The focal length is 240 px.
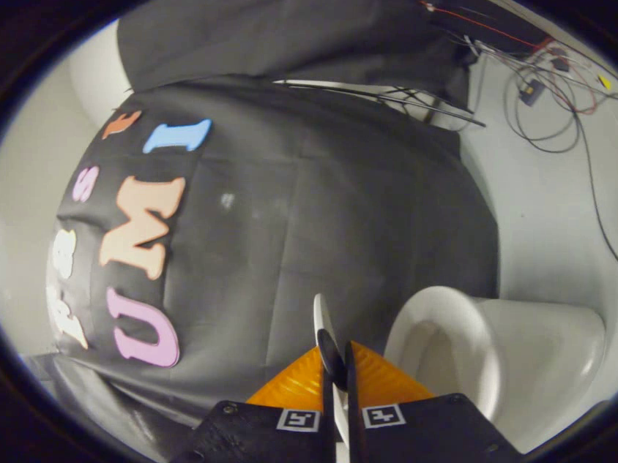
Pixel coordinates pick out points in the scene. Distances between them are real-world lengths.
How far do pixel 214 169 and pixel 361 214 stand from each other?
0.468m

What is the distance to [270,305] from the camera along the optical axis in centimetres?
55.5

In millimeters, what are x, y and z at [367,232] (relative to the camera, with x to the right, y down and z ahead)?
(141, 2, 561)

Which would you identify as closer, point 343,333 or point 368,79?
point 343,333

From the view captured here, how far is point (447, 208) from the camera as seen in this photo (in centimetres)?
58.1

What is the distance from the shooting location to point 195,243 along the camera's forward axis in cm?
62.6

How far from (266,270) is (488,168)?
0.870 metres

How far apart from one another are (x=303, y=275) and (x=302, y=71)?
93.3 centimetres

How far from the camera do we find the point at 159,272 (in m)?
0.618

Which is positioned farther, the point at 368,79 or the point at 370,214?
the point at 368,79

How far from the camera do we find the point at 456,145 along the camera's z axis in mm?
733

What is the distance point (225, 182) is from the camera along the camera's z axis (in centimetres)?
65.2

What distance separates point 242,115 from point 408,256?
2.381ft

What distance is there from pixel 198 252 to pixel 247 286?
18.8 centimetres

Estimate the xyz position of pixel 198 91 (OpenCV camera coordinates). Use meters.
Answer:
(-0.518, -0.702, 0.764)

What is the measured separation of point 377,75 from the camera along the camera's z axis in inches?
30.34

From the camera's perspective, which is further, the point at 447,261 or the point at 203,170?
the point at 203,170

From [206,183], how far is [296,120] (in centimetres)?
35.4

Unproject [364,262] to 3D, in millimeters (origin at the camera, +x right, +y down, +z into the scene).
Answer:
(130, 84, 546)

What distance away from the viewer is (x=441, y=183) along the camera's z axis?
0.602m

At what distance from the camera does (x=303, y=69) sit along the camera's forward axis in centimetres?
76.7
